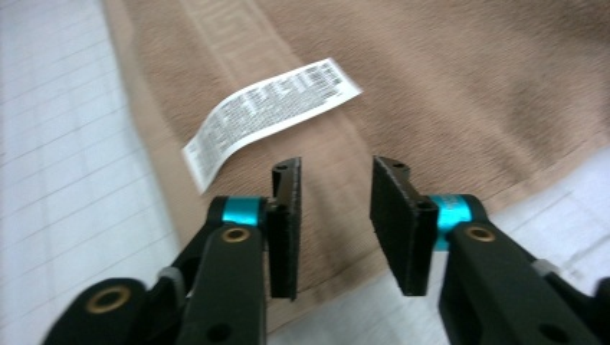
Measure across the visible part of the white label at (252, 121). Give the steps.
Actual size ≈ 9.6 cm
Opposite edges: (188, 162), (339, 67)
Apparent size = √((339 − 188)² + (162 − 67)²) = 178 px
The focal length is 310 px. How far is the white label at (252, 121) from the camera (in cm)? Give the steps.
Depth = focal length × actual size / apparent size = 310 × 9.6 / 178 = 16.7 cm
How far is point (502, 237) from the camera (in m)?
0.07
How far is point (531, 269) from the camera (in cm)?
5.8
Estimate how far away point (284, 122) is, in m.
0.15
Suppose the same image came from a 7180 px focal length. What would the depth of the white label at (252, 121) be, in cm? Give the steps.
Depth = focal length × actual size / apparent size = 7180 × 9.6 / 178 = 387.2 cm
